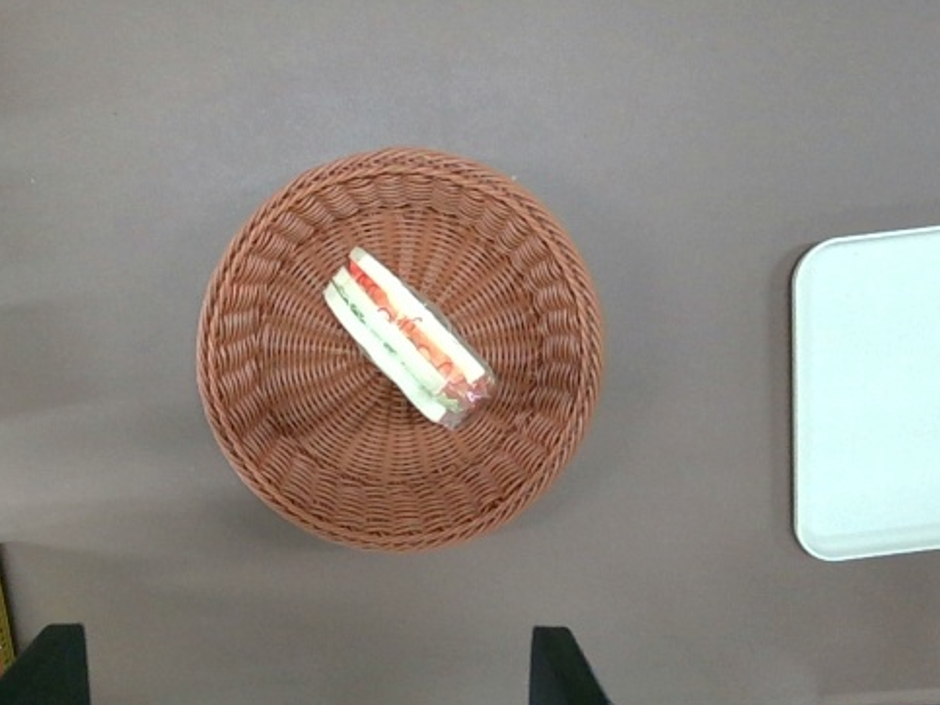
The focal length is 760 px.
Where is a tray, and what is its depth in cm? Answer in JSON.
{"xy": [892, 388], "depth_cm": 60.4}
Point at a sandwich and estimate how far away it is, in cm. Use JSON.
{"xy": [407, 337], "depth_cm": 49.8}
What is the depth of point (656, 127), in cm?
56.8
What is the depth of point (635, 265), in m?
0.588
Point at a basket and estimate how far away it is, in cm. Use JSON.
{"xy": [271, 425], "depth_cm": 59.2}
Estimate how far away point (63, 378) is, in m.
0.605
